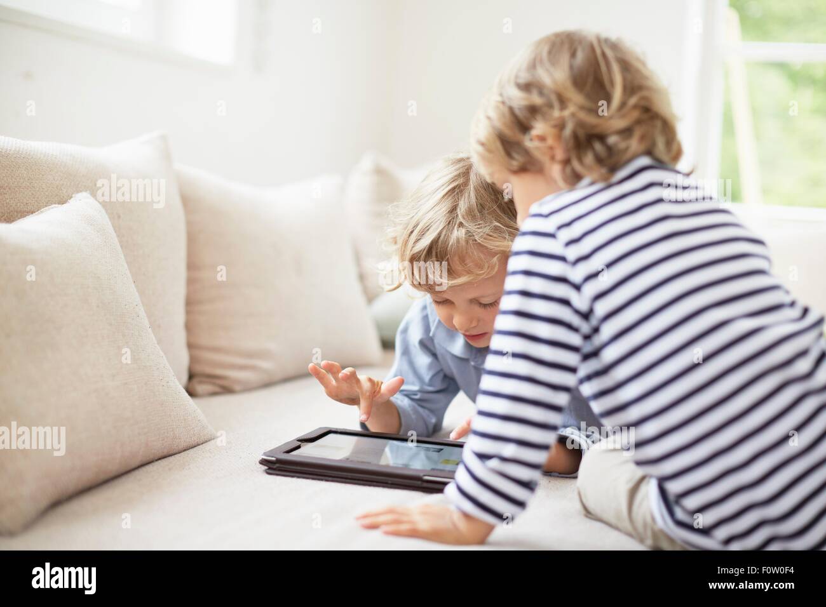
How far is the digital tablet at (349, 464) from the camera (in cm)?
99.2
